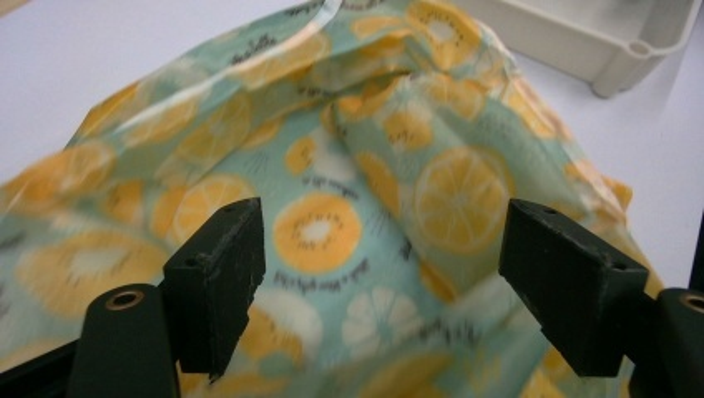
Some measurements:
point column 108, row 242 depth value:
0.148 m
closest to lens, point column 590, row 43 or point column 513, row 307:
point column 513, row 307
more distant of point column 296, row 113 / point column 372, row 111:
point column 296, row 113
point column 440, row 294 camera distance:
0.184 m
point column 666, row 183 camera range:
0.224 m
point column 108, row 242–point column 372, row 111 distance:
0.140 m
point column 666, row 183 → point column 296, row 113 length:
0.238 m
